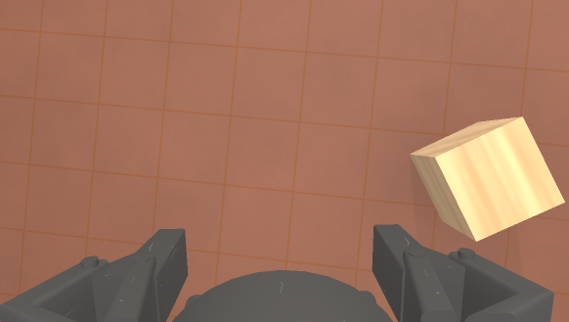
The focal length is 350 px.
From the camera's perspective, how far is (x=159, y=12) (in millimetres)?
175

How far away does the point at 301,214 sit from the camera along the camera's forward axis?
175 millimetres

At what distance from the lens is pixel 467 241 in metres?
0.170

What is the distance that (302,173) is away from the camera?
0.174 metres

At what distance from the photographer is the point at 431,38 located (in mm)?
166

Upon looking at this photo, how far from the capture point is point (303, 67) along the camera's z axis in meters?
0.171

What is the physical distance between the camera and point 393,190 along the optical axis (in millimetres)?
171

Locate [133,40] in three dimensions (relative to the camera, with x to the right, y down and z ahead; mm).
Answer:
(-77, -62, 177)

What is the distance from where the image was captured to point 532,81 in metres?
0.163

